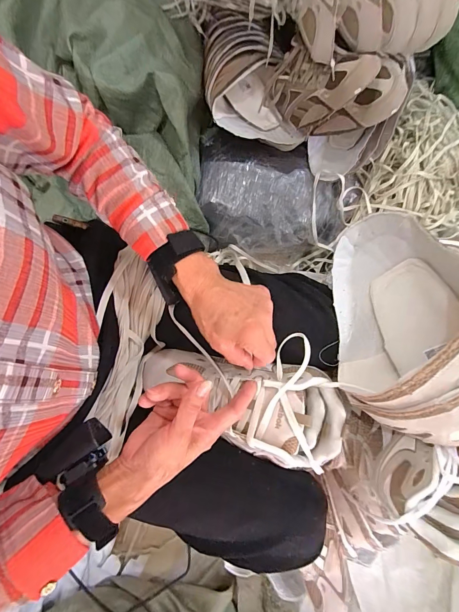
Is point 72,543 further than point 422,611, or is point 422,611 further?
point 422,611

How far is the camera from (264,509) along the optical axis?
329mm

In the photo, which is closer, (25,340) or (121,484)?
(25,340)

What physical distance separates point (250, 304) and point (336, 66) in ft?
1.603

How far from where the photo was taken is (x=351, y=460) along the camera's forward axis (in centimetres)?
41.5

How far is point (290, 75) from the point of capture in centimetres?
59.1

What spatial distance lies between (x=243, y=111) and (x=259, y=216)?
22.5 cm

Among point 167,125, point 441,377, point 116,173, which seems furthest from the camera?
point 167,125

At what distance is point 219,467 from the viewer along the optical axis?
351mm

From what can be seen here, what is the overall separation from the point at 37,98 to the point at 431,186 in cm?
71.5

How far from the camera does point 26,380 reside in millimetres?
204

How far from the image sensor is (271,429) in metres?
0.338

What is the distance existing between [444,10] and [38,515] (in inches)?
34.31

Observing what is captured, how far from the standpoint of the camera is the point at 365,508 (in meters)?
0.488

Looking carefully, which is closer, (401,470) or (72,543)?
(72,543)

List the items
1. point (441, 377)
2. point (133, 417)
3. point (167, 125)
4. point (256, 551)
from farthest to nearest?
point (167, 125)
point (133, 417)
point (256, 551)
point (441, 377)

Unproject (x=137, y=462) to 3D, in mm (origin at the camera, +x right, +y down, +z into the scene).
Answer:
(-84, 144, 287)

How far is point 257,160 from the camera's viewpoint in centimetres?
66.1

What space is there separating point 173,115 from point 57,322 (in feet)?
1.821

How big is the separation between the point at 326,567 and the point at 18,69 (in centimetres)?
66.3

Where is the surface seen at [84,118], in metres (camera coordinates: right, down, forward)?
(-0.128, -0.166, 0.277)

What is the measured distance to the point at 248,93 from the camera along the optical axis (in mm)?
666

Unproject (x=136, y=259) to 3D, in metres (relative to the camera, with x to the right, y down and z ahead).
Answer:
(-0.120, -0.060, 0.403)
